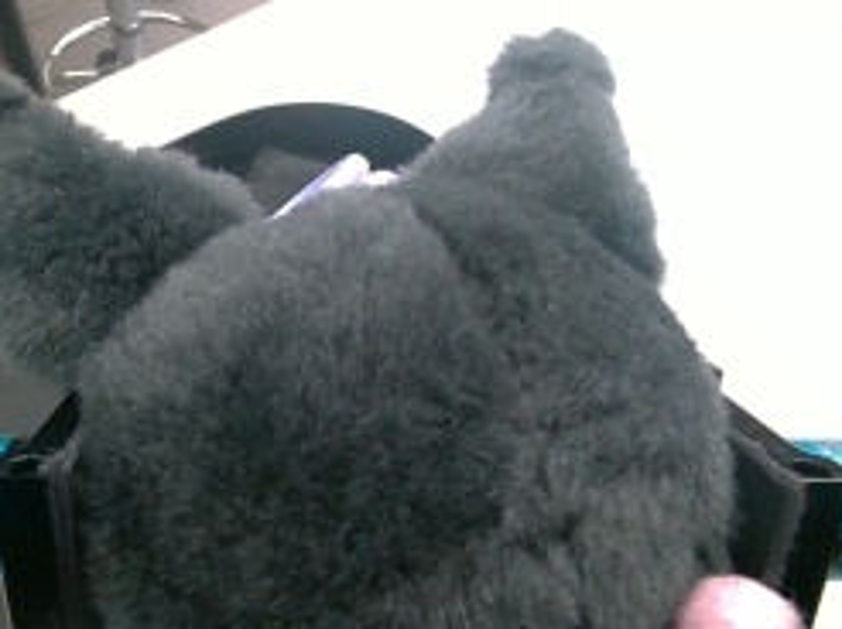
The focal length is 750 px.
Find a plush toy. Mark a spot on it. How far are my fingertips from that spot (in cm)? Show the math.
Where the fingertips would meet: pixel (378, 432), depth ~ 11.4 cm
Plush toy: pixel (409, 493), depth ~ 6.6 cm
Ahead = object depth - fingertip depth = 6.6 - 11.4 = -4.8 cm
Right of the fingertips ~ -0.1 cm
Down from the fingertips ~ 0.2 cm
Distance = sqrt(ahead**2 + right**2 + down**2) = sqrt((-4.8)**2 + (-0.1)**2 + 0.2**2) = 4.8 cm
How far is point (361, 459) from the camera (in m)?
0.066
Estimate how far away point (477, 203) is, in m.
0.077
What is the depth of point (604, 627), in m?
0.064
